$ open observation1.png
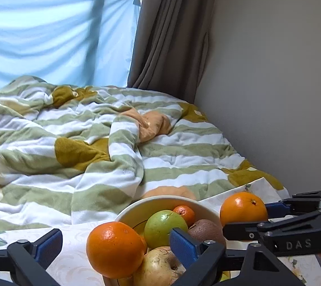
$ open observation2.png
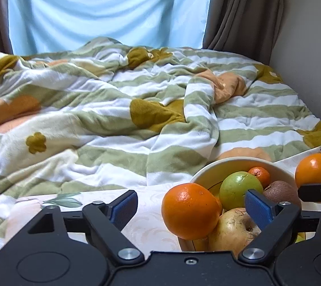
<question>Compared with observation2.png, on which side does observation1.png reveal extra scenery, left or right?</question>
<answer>right</answer>
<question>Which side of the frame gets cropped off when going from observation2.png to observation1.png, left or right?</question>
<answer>left</answer>
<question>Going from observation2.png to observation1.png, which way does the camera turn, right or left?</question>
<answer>right</answer>
